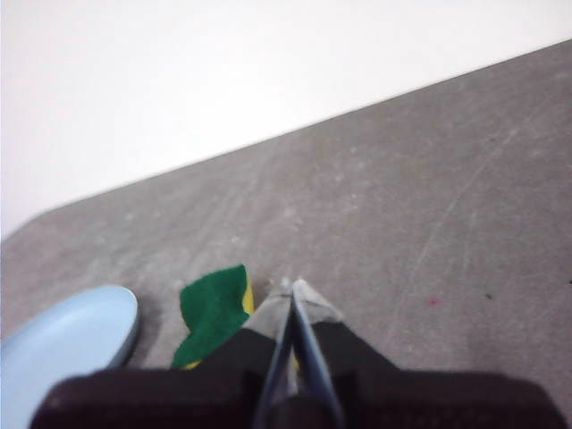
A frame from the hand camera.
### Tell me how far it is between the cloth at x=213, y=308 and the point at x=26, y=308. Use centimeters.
38.6 cm

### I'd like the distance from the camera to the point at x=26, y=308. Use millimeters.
565 mm

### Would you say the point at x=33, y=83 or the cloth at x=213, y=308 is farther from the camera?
the point at x=33, y=83

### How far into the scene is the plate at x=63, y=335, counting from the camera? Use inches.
17.9 in

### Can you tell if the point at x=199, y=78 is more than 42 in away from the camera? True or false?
false

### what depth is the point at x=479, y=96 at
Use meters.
0.588 m

